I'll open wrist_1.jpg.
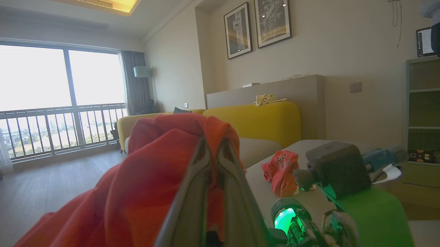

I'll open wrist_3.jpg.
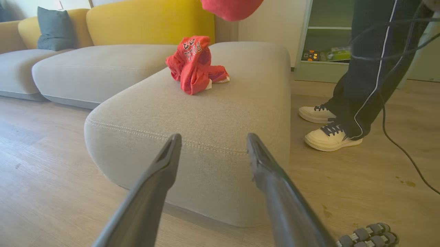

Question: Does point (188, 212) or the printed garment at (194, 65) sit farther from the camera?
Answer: point (188, 212)

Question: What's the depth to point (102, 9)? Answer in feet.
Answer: 4.2

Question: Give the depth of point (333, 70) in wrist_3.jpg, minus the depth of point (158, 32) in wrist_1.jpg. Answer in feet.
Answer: -5.3

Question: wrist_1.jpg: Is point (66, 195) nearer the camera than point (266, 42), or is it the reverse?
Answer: point (66, 195)

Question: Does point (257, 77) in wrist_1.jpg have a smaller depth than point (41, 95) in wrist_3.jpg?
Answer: No.

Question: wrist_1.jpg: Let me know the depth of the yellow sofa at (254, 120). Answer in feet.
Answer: 4.9

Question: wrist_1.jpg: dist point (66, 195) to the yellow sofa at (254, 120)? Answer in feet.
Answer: 6.0

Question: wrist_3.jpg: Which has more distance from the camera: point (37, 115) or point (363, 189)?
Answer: point (37, 115)

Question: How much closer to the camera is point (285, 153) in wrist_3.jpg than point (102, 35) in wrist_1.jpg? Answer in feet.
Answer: 8.1

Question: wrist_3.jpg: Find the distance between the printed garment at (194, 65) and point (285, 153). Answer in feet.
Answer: 1.0

